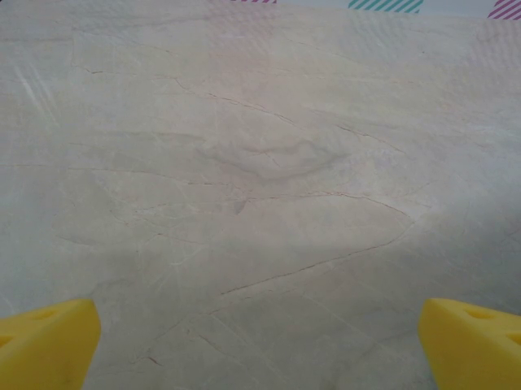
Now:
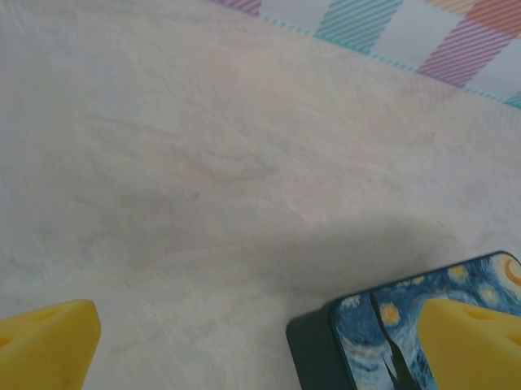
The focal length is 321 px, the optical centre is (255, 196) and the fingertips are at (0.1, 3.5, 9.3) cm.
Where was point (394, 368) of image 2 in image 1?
out of view
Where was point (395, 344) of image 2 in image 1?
out of view
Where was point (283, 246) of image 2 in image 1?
[389, 259]
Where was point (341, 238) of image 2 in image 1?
[473, 232]
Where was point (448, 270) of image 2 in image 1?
out of view
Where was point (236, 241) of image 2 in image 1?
[313, 263]
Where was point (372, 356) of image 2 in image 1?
out of view
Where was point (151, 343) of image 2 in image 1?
out of view
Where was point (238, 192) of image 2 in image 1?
[298, 192]
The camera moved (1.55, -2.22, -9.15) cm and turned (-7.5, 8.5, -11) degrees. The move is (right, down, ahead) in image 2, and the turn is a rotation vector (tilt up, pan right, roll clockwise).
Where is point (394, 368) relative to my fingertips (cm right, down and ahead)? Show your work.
Same point in image 1: out of view, so can't triangulate
Depth ≈ 17.4 cm
Right of the camera ≈ 7.6 cm
Down from the camera ≈ 9.5 cm
Offset = (right, down, depth) − fingertips = (7.6, 9.5, 17.4) − (0.1, 3.5, 9.3) = (7.5, 6.0, 8.1) cm
Between the fingers? no
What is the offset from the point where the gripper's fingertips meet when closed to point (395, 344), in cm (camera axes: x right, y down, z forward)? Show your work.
Same point in image 1: out of view, so can't triangulate
Depth ≈ 18.0 cm
Right of the camera ≈ 7.9 cm
Down from the camera ≈ 8.5 cm
Offset = (right, down, depth) − fingertips = (7.9, 8.5, 18.0) − (0.1, 3.5, 9.3) = (7.8, 5.0, 8.7) cm
Between the fingers? no
